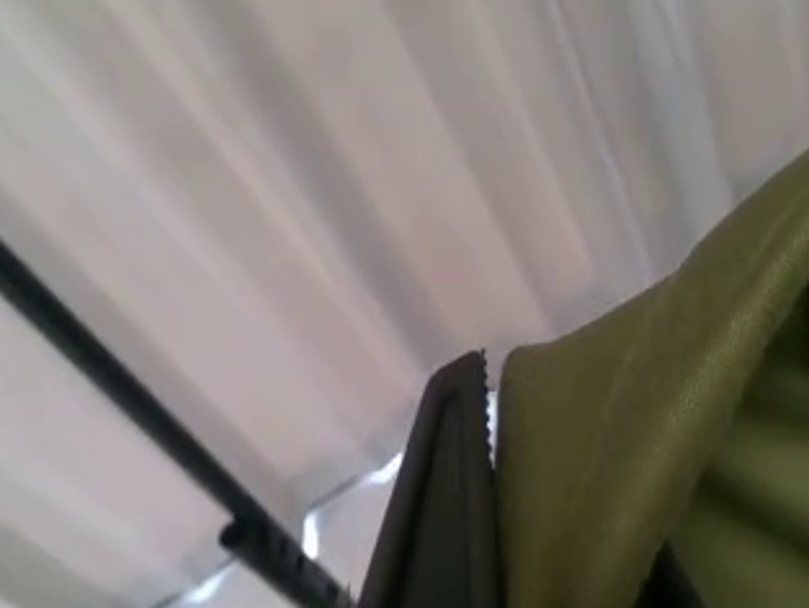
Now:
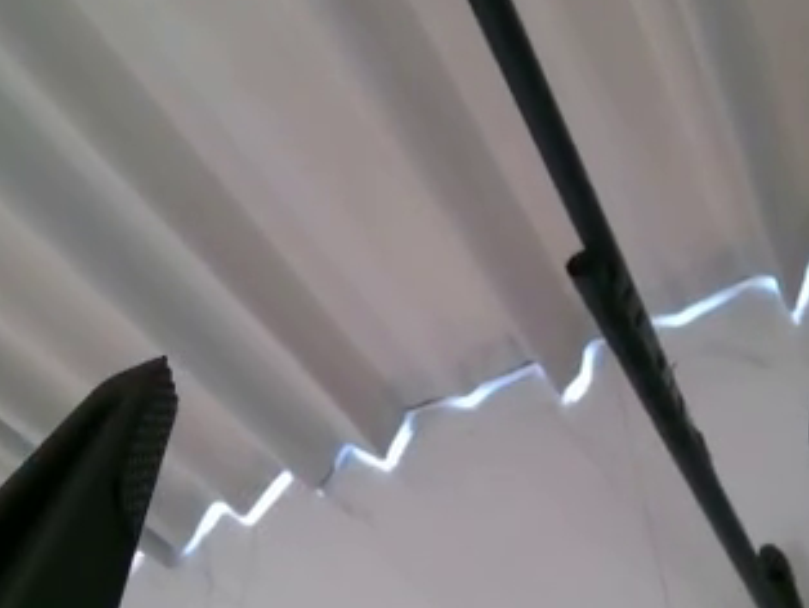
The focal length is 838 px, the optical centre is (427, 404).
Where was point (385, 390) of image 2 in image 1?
[109, 600]
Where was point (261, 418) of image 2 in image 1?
out of view
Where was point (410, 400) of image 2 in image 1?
[141, 606]
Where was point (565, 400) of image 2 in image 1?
hidden
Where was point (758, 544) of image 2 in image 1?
out of view
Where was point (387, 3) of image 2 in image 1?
[34, 246]
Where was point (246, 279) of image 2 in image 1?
out of view
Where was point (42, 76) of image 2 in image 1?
out of view
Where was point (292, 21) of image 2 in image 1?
out of view
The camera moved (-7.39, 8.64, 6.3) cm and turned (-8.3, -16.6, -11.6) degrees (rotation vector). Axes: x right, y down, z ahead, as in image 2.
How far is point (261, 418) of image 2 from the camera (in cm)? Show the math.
Match in image 1: out of view, so can't triangulate
Estimated depth ≈ 159.1 cm
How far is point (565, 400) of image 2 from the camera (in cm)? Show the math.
Match in image 1: hidden, so can't triangulate
Estimated depth ≈ 152.0 cm
